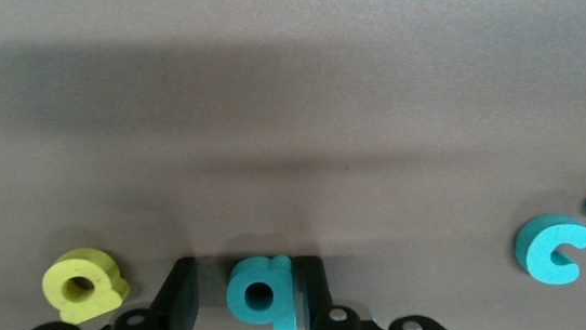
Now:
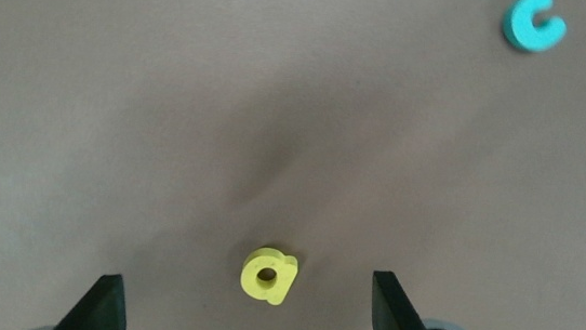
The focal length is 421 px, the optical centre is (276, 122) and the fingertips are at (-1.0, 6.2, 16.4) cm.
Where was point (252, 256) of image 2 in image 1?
[82, 255]
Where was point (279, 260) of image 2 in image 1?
[109, 280]
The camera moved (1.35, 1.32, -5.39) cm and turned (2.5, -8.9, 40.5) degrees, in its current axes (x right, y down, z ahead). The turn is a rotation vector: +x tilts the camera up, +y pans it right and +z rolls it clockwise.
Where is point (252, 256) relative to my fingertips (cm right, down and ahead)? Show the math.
Match in image 1: (82, 255)
Lens distortion: small
Without the rotation = (82, 255) rotated by (-2.5, 8.9, -40.5) degrees = (282, 340)
Parallax in y = 340 − 256 = 84 px
Pixels from centre = 340 − 122 = 218 px
Depth = (focal length × move down − pixels from centre × move ahead) ÷ parallax = (421 × 1.32 − 218 × (-5.39)) ÷ 84 = (555.72 − (-1175.02)) ÷ 84 = 1730.74 ÷ 84 = 20.6 cm
Right of the camera = (x − centre x) × depth ÷ focal length = (252 − 276) × 20.6 ÷ 421 = -1.2 cm
Down from the camera = (y − centre y) × depth ÷ focal length = (256 − 122) × 20.6 ÷ 421 = 6.6 cm
From the fingertips = (right, down, depth) − fingertips = (-1.2, 6.6, 20.6) − (-1.0, 6.2, 16.4) = (-0.2, 0.4, 4.2) cm
Is that point where the fingertips would close? no
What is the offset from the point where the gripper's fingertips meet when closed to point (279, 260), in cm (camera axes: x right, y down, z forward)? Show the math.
Match in image 1: (109, 280)
Lens distortion: small
Without the rotation = (109, 280) rotated by (-2.5, 8.9, -40.5) degrees = (318, 345)
Parallax in y = 345 − 260 = 85 px
Pixels from centre = 345 − 122 = 223 px
Depth = (focal length × move down − pixels from centre × move ahead) ÷ parallax = (421 × 1.32 − 223 × (-5.39)) ÷ 85 = (555.72 − (-1201.97)) ÷ 85 = 1757.69 ÷ 85 = 20.7 cm
Right of the camera = (x − centre x) × depth ÷ focal length = (279 − 276) × 20.7 ÷ 421 = 0.1 cm
Down from the camera = (y − centre y) × depth ÷ focal length = (260 − 122) × 20.7 ÷ 421 = 6.8 cm
From the fingertips = (right, down, depth) − fingertips = (0.1, 6.8, 20.7) − (-1.0, 6.2, 16.4) = (1.1, 0.6, 4.3) cm
Is that point where the fingertips would close? no
